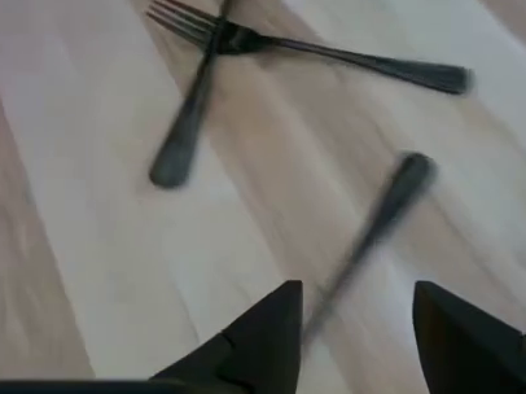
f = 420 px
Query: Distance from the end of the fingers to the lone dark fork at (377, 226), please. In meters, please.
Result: roughly 0.090 meters
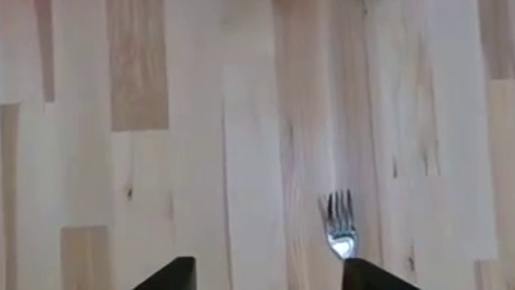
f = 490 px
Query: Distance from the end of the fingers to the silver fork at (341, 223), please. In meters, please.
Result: roughly 0.302 meters
